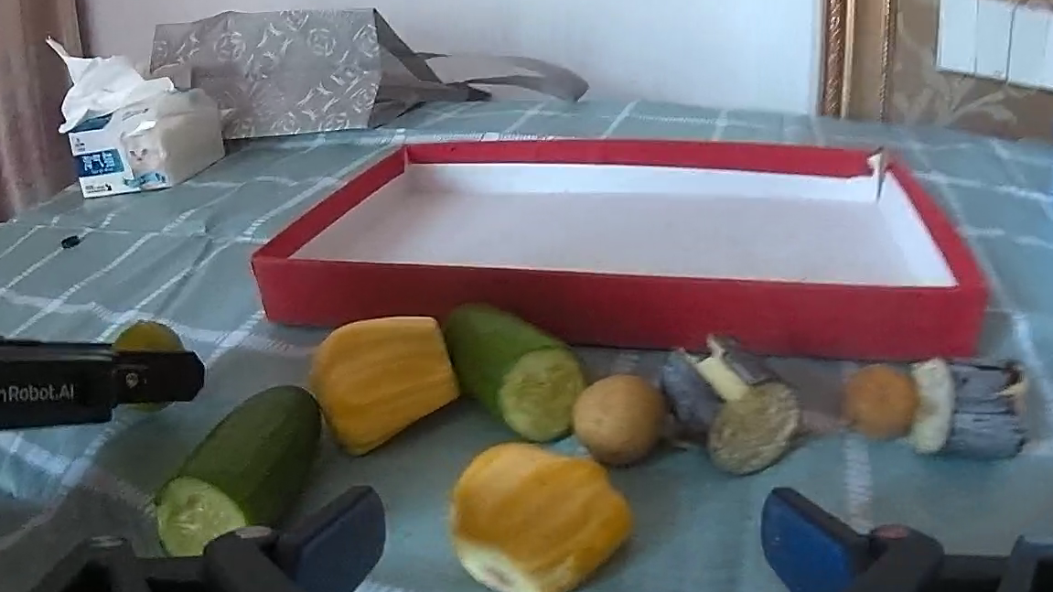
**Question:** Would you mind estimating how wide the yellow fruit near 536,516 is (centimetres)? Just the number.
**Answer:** 4.5

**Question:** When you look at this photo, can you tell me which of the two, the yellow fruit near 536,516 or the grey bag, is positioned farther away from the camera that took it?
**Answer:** grey bag

